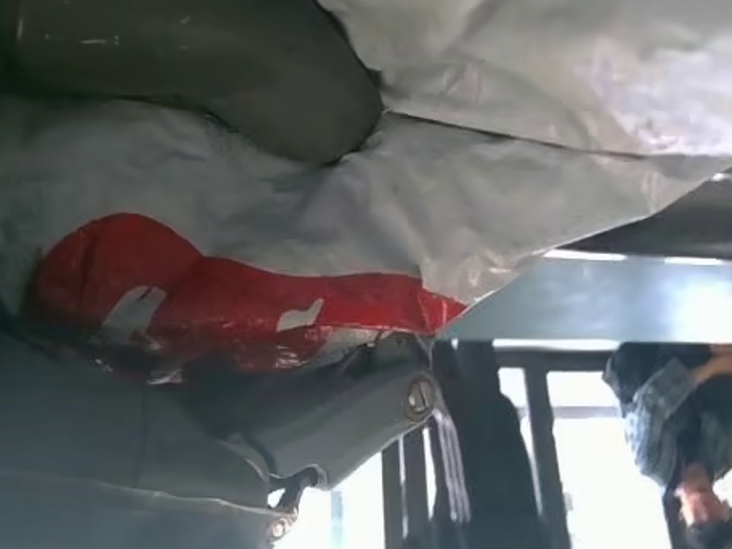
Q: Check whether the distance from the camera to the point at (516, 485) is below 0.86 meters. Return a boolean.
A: false
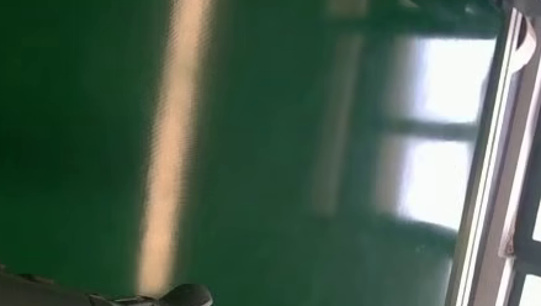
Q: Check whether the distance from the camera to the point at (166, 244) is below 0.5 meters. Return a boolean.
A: true
